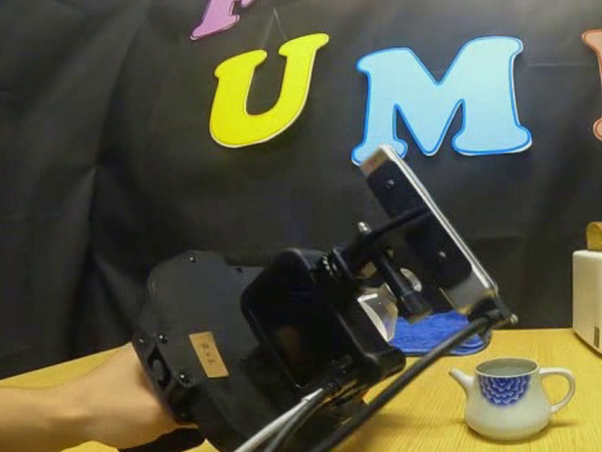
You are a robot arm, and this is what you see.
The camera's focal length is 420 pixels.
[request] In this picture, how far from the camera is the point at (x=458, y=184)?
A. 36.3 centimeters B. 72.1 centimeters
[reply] B
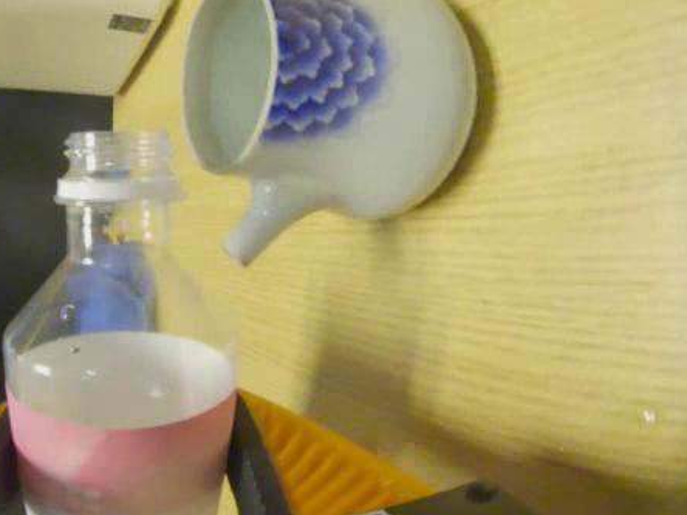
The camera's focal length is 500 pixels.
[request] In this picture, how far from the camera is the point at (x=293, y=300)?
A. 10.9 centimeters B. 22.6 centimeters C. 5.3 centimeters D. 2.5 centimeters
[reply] B
